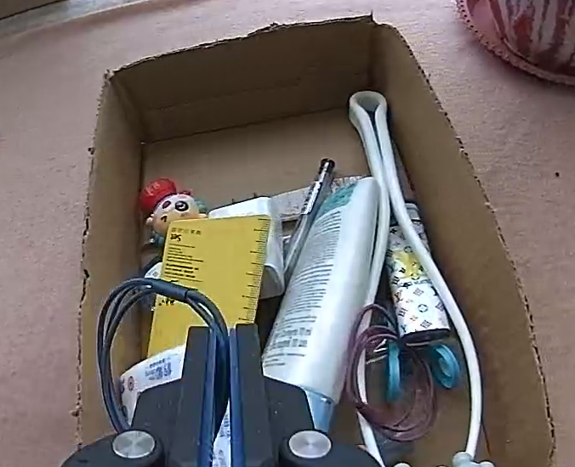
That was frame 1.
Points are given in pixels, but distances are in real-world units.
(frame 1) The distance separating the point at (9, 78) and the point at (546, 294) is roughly 0.434 metres.
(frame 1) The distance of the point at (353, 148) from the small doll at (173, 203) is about 0.110 metres.
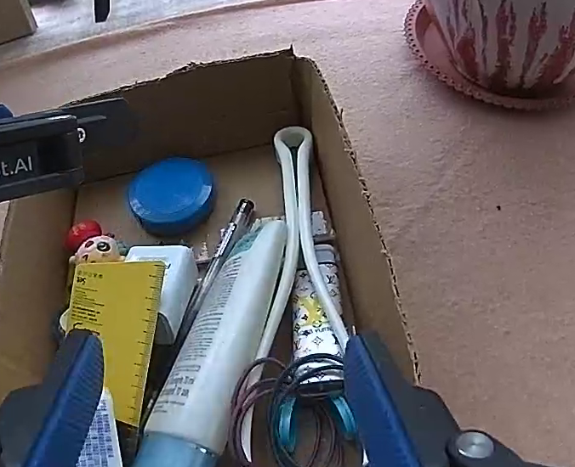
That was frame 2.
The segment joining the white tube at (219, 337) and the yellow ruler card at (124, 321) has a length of 0.047 metres.
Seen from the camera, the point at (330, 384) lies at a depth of 0.209 metres.
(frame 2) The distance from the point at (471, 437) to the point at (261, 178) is 0.240 metres.
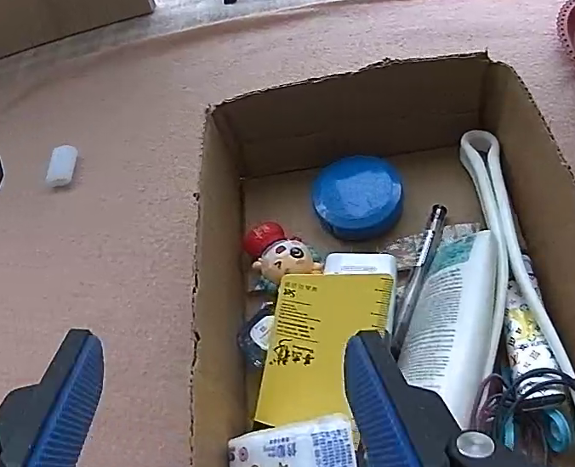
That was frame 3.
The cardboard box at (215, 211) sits 0.257 metres from the camera.
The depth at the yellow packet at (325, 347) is 0.219 metres.
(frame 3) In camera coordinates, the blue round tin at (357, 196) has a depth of 0.277 metres.
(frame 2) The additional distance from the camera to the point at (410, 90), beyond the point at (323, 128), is 0.068 metres.
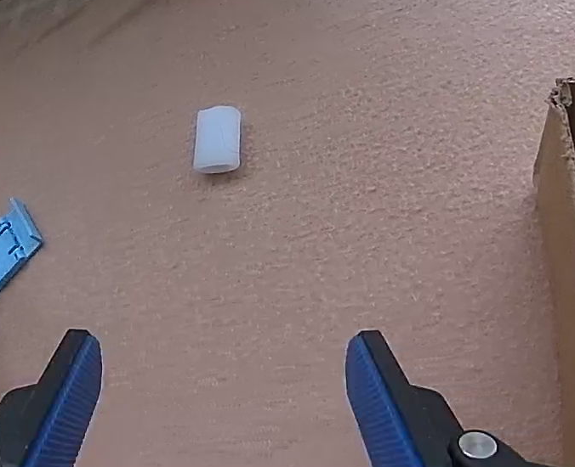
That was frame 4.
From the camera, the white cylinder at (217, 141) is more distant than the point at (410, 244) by 0.031 metres.
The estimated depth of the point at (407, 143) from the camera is 0.215 metres.
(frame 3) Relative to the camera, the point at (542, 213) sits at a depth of 0.239 metres.
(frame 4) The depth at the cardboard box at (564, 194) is 0.136 metres.
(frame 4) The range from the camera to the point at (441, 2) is 0.234 metres.
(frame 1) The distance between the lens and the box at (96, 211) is 0.234 metres.
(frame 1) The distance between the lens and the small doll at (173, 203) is 0.268 metres.
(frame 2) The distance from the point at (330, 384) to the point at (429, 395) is 0.120 metres.
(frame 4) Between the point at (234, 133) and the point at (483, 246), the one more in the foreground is the point at (483, 246).
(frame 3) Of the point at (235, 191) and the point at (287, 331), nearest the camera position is the point at (287, 331).
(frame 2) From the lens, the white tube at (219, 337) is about 0.209 metres away.
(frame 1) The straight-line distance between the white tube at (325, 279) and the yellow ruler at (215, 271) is 0.050 metres.
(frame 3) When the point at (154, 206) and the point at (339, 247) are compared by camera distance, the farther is the point at (154, 206).
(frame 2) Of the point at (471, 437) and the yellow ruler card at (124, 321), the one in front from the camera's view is the point at (471, 437).
